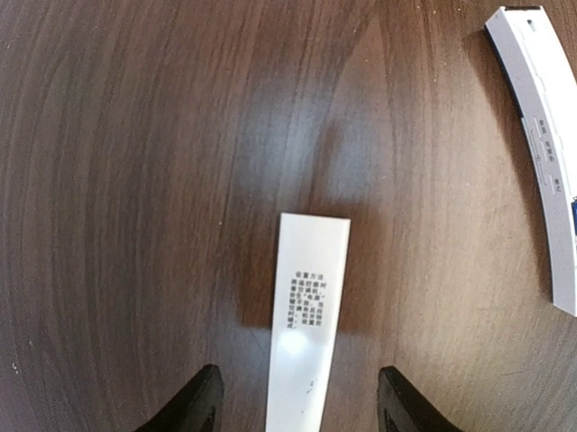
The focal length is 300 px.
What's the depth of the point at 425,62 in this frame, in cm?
11.8 cm
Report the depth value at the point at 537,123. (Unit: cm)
10.2 cm
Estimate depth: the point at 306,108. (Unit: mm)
126 mm
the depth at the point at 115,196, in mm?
139 mm
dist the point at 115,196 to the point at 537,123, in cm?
20.9 cm
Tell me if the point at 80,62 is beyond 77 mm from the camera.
yes
